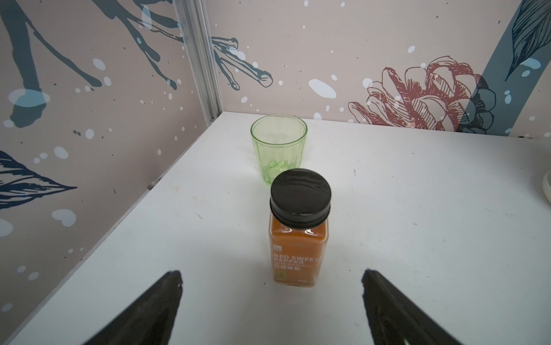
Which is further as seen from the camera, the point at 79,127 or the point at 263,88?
the point at 263,88

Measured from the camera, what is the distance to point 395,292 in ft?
0.253

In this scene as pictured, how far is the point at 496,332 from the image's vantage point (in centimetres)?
15.5

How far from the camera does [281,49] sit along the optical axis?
411 millimetres

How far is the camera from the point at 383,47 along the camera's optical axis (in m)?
0.369

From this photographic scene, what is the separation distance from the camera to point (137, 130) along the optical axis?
12.90 inches

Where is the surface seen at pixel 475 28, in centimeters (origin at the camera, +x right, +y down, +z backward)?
(34.2, -22.1, -32.4)

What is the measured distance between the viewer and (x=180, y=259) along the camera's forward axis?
210 millimetres

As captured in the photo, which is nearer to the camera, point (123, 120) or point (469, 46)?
point (123, 120)

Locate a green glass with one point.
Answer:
(279, 146)

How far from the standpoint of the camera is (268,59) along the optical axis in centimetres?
42.7

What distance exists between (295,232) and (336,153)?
0.232 m

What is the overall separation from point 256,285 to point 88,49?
13.45 inches

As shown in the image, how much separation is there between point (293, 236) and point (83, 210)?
0.998ft

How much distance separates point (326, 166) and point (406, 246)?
14.2cm

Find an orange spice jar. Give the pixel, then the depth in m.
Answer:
[298, 238], 0.132 m

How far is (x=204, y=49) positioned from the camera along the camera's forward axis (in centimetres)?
42.2

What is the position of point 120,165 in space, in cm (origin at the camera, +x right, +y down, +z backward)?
(-24.1, -0.5, -30.5)

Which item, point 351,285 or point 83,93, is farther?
point 83,93
